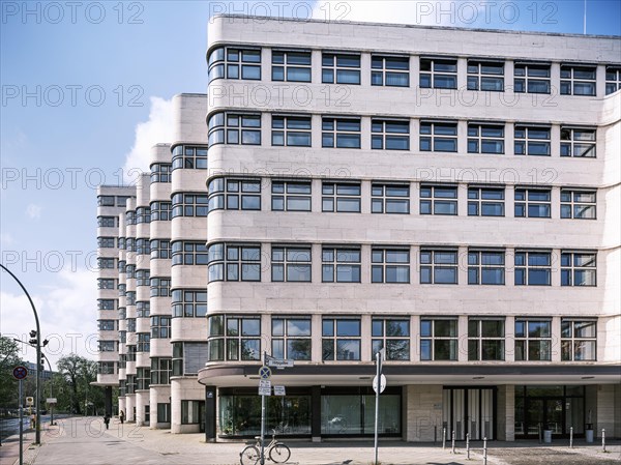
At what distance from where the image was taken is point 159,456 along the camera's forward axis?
96.5 feet

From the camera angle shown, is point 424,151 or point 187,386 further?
point 187,386

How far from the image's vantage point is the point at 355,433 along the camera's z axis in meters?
34.2

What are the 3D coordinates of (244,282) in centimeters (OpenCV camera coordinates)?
(-281, 212, 3281)

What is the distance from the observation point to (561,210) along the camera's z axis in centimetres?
3475

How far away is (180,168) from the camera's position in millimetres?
43969

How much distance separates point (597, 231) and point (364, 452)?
14.8 metres

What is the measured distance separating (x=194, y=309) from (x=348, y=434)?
13650 mm

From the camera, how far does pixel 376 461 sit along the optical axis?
2359 centimetres

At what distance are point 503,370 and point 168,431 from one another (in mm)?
23085

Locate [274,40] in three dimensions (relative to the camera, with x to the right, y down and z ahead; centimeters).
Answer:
(-157, -843, 3381)

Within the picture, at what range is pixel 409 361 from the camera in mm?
33000

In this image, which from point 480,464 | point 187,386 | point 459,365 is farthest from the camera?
point 187,386

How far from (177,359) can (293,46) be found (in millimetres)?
20175

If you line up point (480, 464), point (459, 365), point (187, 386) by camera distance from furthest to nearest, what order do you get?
point (187, 386), point (459, 365), point (480, 464)

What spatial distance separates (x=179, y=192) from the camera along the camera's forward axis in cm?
4381

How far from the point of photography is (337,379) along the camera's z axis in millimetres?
32281

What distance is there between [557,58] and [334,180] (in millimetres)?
11800

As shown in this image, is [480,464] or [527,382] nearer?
[480,464]

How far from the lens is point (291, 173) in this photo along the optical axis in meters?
33.4

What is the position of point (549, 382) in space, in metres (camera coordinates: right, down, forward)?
(10.72, 6.74, 34.50)

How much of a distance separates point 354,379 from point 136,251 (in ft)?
114

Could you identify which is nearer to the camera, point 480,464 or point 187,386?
point 480,464
